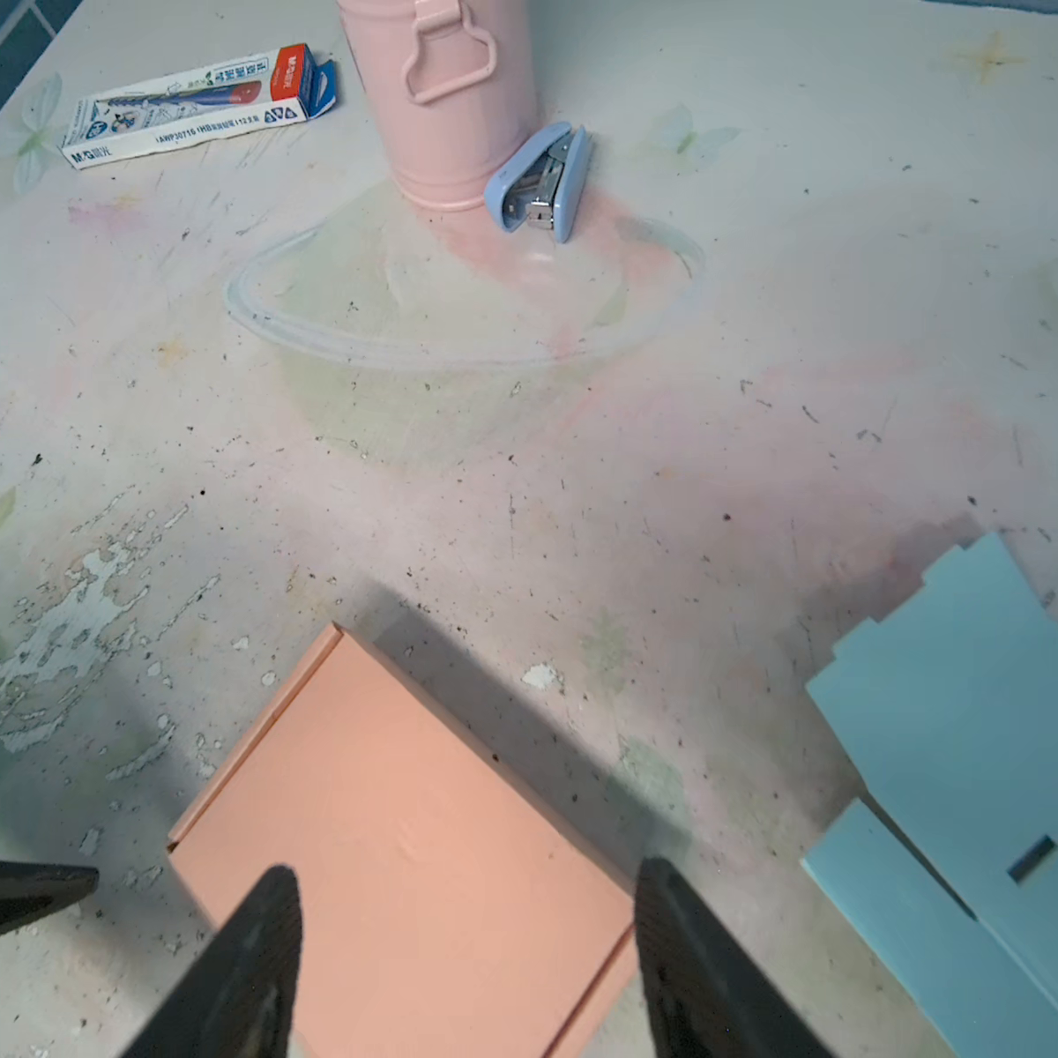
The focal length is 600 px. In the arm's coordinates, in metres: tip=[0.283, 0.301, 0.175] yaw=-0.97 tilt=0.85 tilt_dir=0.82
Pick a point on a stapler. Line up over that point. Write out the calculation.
Stapler: pixel (536, 185)
Going straight down, the gripper lands at: (537, 837)
Gap right in the image ≈ 0.014 m
Gap up in the image ≈ 0.297 m
Image right, in the arm's axes = (cos(yaw), sin(yaw)) = (cos(-0.97), sin(-0.97)) = (0.565, -0.825)
Image up, in the arm's axes = (-sin(yaw), cos(yaw)) = (0.825, 0.565)
Move = gap right · image right + gap up · image up = 0.014 · (0.565, -0.825) + 0.297 · (0.825, 0.565) = (0.253, 0.156) m
Goal = tip + move = (0.283, 0.301) + (0.253, 0.156) = (0.536, 0.457) m
Distance to move = √(0.253² + 0.156²) = 0.297 m
Already lined up (within 0.02 m)? 0.297 ≥ 0.02, so no
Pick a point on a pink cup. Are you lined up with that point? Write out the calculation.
Pink cup: pixel (442, 56)
Going straight down, the gripper lands at: (537, 837)
Gap right in the image ≈ -0.023 m
Gap up in the image ≈ 0.309 m
Image right, in the arm's axes = (cos(yaw), sin(yaw)) = (cos(-0.97), sin(-0.97)) = (0.565, -0.825)
Image up, in the arm's axes = (-sin(yaw), cos(yaw)) = (0.825, 0.565)
Move = gap right · image right + gap up · image up = -0.023 · (0.565, -0.825) + 0.309 · (0.825, 0.565) = (0.242, 0.194) m
Goal = tip + move = (0.283, 0.301) + (0.242, 0.194) = (0.525, 0.495) m
Distance to move = √(0.242² + 0.194²) = 0.310 m
Lined up (within 0.02 m)? 0.310 ≥ 0.02, so no
